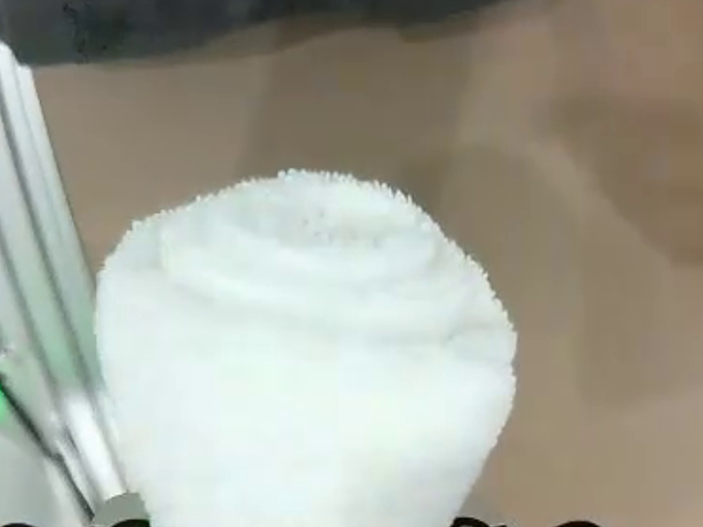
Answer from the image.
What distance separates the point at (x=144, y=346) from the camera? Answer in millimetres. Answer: It's roughly 92 millimetres from the lens.
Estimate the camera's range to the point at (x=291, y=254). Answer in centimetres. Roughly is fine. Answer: Looks like 9 centimetres.
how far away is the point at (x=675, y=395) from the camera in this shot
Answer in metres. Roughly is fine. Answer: It's 0.35 metres away.
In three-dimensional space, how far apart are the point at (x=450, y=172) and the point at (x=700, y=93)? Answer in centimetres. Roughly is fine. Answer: Roughly 13 centimetres.
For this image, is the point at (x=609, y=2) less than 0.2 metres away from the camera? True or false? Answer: False
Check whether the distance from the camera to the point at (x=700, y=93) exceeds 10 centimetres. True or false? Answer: True
